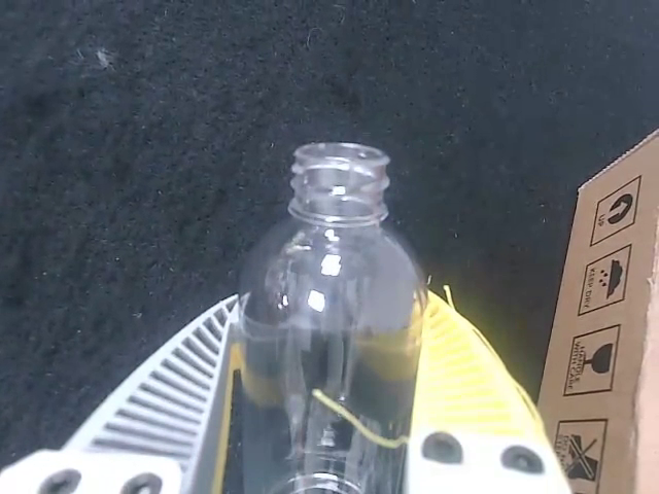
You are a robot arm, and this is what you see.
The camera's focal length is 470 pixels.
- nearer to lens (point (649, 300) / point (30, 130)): point (649, 300)
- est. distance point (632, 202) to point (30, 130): 9.0 inches
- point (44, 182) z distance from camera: 6.9 inches
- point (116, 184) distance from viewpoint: 7.1 inches
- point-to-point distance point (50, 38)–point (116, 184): 3.0 inches
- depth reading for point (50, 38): 7.8 inches
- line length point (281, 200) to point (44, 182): 3.5 inches
